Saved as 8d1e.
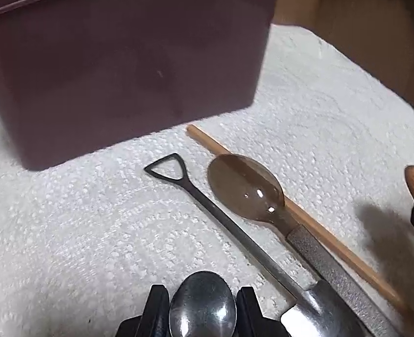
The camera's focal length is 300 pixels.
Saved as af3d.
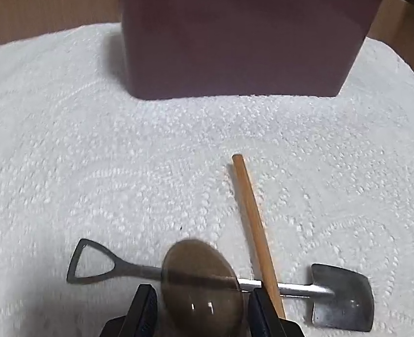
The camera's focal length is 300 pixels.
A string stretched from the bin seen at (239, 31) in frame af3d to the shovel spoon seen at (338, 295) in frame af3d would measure 160 mm.
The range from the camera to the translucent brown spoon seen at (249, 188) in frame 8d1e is 163 mm.
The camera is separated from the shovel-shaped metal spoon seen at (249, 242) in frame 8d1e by 141 mm.
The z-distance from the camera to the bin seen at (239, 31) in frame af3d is 175 mm.
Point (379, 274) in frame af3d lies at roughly 133 mm from the camera.
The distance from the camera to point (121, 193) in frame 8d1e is 158 mm.
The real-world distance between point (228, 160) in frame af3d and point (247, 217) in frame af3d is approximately 39 mm.
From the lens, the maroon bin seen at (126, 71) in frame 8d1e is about 154 mm away.
